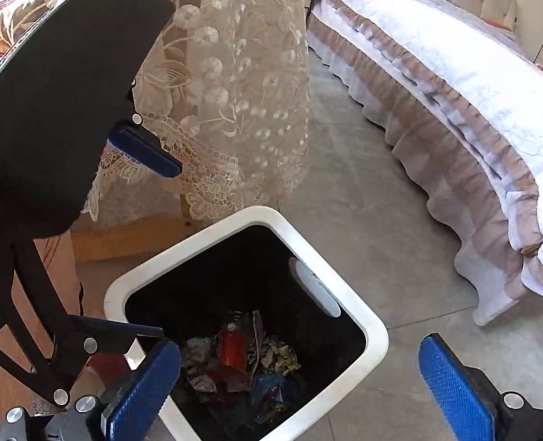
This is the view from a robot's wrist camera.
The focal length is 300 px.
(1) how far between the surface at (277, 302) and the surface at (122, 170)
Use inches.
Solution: 10.3 inches
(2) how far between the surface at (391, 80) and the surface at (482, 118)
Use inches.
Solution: 16.7 inches
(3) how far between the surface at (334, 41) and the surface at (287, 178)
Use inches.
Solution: 41.4 inches
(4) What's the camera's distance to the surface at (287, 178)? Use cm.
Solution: 55.8 centimeters
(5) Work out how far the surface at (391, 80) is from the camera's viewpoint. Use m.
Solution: 0.837 meters
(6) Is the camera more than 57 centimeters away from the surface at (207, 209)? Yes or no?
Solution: no
